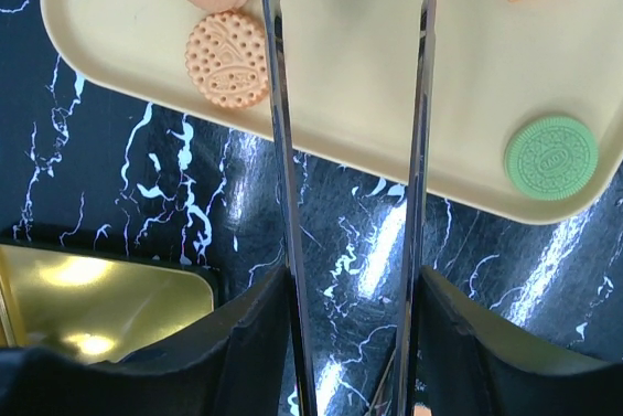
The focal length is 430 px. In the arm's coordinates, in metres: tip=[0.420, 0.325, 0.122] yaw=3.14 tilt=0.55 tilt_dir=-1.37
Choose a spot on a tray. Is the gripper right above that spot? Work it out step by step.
Tray: at (587, 49)
Going straight down, the gripper lands at: (377, 190)
Gap right in the image ≈ 0.102 m
Gap up in the image ≈ 0.074 m
Image right, in the arm's axes = (cos(yaw), sin(yaw)) = (cos(3.14), sin(3.14)) = (-1.000, 0.002)
Image up, in the arm's axes = (-sin(yaw), cos(yaw)) = (-0.002, -1.000)
Move = gap right * image right + gap up * image up = 0.102 * (-1.000, 0.002) + 0.074 * (-0.002, -1.000) = (-0.102, -0.074) m
Target = tip + move = (0.420, 0.325) + (-0.102, -0.074) = (0.318, 0.251) m
Distance to move = sqrt((-0.102)^2 + (-0.074)^2) = 0.126 m
Lined up (within 0.02 m)? 0.126 >= 0.02, so no
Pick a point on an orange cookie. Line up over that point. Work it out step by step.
Orange cookie: at (226, 63)
Going straight down, the gripper lands at: (377, 190)
Gap right in the image ≈ -0.076 m
Gap up in the image ≈ 0.070 m
Image right, in the arm's axes = (cos(yaw), sin(yaw)) = (cos(3.14), sin(3.14)) = (-1.000, 0.002)
Image up, in the arm's axes = (-sin(yaw), cos(yaw)) = (-0.002, -1.000)
Move = gap right * image right + gap up * image up = -0.076 * (-1.000, 0.002) + 0.070 * (-0.002, -1.000) = (0.076, -0.070) m
Target = tip + move = (0.420, 0.325) + (0.076, -0.070) = (0.496, 0.255) m
Distance to move = sqrt(0.076^2 + (-0.070)^2) = 0.103 m
Lined up already (within 0.02 m)? 0.103 >= 0.02, so no
